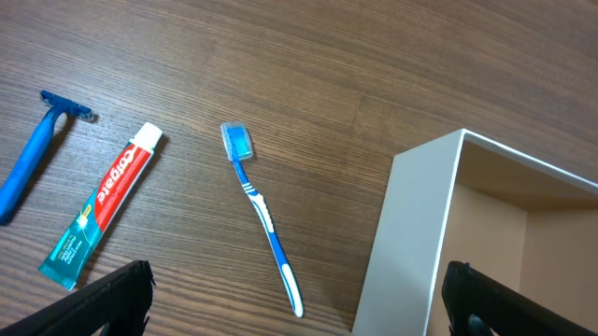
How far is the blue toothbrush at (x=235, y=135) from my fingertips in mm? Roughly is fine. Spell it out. two hundred seven millimetres
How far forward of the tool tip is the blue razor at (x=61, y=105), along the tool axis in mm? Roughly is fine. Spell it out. one hundred eighty millimetres
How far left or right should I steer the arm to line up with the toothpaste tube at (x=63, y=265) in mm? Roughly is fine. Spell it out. left by one hundred eighty-five millimetres
